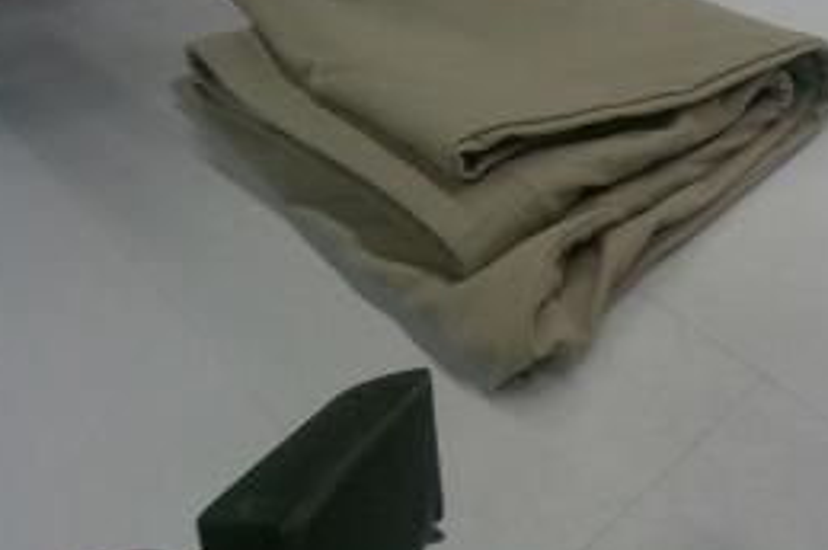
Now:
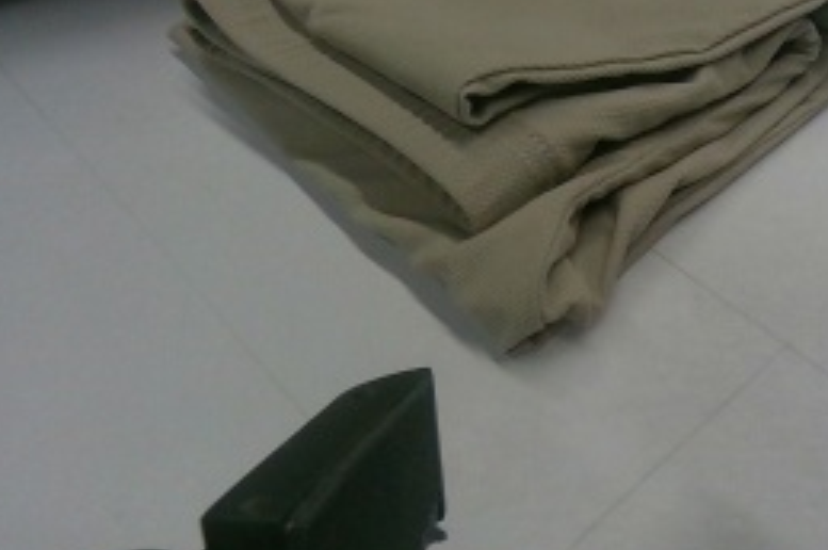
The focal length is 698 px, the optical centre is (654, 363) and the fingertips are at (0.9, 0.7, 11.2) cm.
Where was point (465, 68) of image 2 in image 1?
[459, 125]
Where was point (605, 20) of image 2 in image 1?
[591, 71]
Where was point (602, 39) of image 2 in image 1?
[591, 88]
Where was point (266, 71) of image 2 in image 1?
[268, 124]
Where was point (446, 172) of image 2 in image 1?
[439, 220]
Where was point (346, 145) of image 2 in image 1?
[344, 193]
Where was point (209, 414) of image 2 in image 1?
[205, 445]
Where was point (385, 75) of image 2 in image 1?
[383, 128]
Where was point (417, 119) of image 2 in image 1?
[412, 170]
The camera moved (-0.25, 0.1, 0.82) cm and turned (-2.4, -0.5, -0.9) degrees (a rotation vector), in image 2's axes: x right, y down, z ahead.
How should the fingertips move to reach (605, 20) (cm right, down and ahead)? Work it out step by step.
Same point in image 1: (591, 71)
Lens distortion: small, but the shift is too small to rely on once the turn is undone
Estimated depth ≈ 20.8 cm
Right of the camera = (x − centre x) × depth ÷ focal length = (605 − 654) × 20.8 ÷ 698 = -1.5 cm
Down from the camera = (y − centre y) × depth ÷ focal length = (20 − 363) × 20.8 ÷ 698 = -10.2 cm
Offset = (right, down, depth) − fingertips = (-1.5, -10.2, 20.8) − (0.9, 0.7, 11.2) = (-2.4, -10.9, 9.6) cm
Would the fingertips close on that exact spot? no
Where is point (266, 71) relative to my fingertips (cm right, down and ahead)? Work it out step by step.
Same point in image 1: (268, 124)
Lens distortion: small
With the camera's turn undone = (268, 124) rotated by (2.4, 0.5, 0.9) degrees = (274, 86)
Parallax in y = 86 − 71 = 15 px
Pixels from centre = 86 − 363 = -277 px
Depth = (focal length × move down − pixels from centre × move ahead) ÷ parallax = (698 × 0.1 − (-277) × 0.82) ÷ 15 = (69.8 − (-227.14)) ÷ 15 = 296.94 ÷ 15 = 19.8 cm
Right of the camera = (x − centre x) × depth ÷ focal length = (266 − 654) × 19.8 ÷ 698 = -11.0 cm
Down from the camera = (y − centre y) × depth ÷ focal length = (71 − 363) × 19.8 ÷ 698 = -8.3 cm
Offset = (right, down, depth) − fingertips = (-11.0, -8.3, 19.8) − (0.9, 0.7, 11.2) = (-11.9, -9.0, 8.6) cm
Would the fingertips close on that exact spot? no
